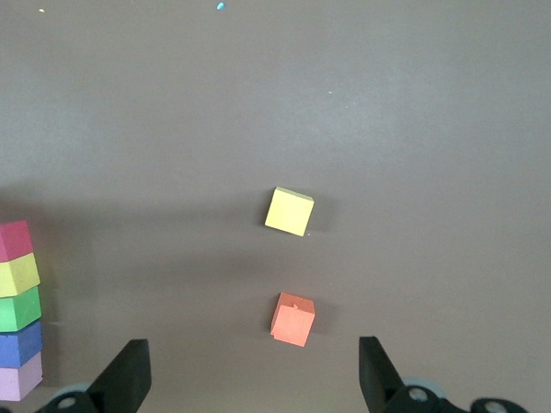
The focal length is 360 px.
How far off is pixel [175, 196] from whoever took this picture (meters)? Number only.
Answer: 0.615
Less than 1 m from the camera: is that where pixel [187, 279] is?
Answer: Yes.
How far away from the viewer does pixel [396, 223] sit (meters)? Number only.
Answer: 0.608
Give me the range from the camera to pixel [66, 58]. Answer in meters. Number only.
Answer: 0.588
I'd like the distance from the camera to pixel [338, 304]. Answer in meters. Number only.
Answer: 0.633
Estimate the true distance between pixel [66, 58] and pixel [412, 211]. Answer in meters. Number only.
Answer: 0.630
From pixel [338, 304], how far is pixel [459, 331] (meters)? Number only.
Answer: 0.226
